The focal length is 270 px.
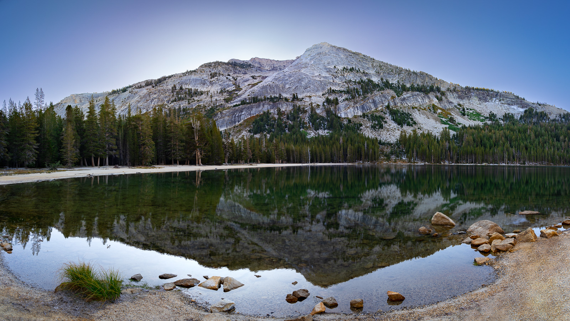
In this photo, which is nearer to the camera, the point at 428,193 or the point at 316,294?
the point at 316,294

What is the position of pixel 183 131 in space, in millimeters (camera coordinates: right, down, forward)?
(-29591, -8344, 79625)

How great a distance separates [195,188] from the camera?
93.9 feet

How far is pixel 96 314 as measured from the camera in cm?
554

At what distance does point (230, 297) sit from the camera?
23.2 ft

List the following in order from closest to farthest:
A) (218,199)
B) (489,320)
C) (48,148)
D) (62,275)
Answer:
1. (489,320)
2. (62,275)
3. (218,199)
4. (48,148)

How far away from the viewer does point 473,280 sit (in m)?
8.45

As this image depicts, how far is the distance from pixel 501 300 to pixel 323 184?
31.1m

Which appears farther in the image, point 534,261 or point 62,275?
point 534,261

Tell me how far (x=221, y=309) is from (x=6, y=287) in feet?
16.2

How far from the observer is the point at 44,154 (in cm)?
5597

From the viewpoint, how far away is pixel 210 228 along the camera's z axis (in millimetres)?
13578

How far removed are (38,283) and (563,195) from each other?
131 ft

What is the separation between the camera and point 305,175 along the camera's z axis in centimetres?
5669

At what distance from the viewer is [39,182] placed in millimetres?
31203

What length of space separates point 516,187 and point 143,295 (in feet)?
143

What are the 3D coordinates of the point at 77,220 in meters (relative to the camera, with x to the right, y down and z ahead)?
(-10.82, 3.11, 14.27)

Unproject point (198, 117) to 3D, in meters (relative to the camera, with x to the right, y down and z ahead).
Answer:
(-24.78, -12.31, 78.50)

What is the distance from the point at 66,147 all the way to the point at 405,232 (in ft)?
218

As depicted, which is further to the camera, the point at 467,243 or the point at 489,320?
the point at 467,243

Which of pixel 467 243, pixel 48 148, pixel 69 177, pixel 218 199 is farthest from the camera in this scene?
pixel 48 148

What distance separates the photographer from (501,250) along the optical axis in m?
11.2

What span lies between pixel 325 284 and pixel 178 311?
13.6 feet
